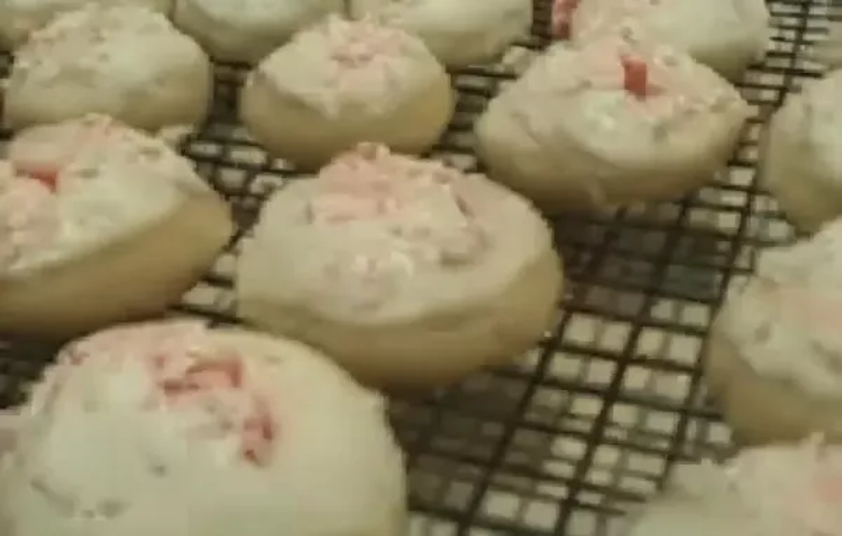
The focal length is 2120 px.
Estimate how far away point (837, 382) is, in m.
0.354
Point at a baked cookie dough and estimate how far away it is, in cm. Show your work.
Position in the image: (400, 268)
Endpoints: (243, 251), (560, 285)
Size in the image = sqrt((560 - 243)**2 + (285 - 251)**2) = 319 px
Real size ~ 5.8 cm
Depth = focal length * real size / size in the image = 2120 * 5.8 / 319 = 38.5 cm
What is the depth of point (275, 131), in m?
0.448
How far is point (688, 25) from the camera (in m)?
0.469
